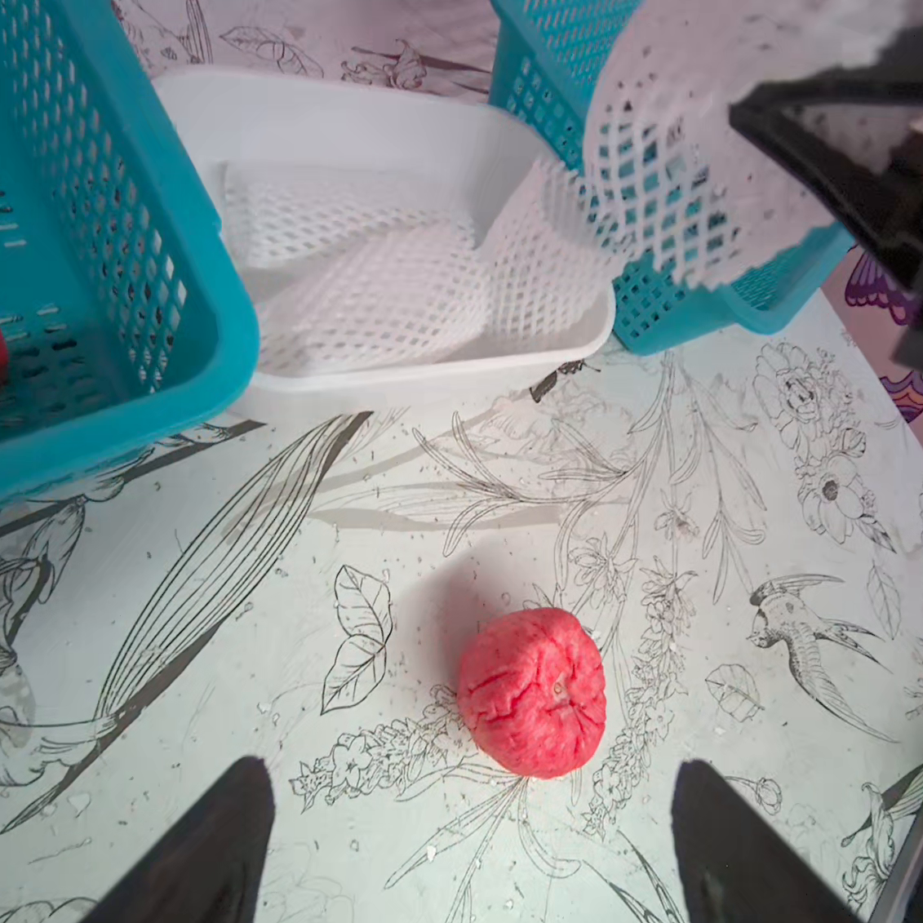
where's the white plastic tub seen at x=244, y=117 from the tool tip, lateral vertical and depth
Measure in centimeters. Answer in JSON. Positive means left and up and forward.
=> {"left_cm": 11.5, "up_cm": 11.6, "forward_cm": 25.9}
